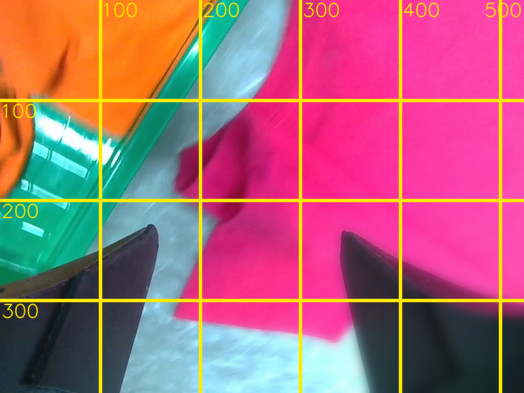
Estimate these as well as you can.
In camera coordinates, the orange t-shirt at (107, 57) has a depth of 18.9 cm.
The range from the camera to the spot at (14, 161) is 19.2 cm.
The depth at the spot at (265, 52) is 22.0 cm.
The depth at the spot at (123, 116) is 19.2 cm.
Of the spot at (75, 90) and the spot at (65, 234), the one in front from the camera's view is the spot at (75, 90).
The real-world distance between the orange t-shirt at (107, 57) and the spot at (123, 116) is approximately 3.6 cm.
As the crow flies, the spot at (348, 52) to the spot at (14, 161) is 23.3 cm.
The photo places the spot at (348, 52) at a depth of 23.3 cm.
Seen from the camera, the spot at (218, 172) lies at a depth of 21.6 cm.
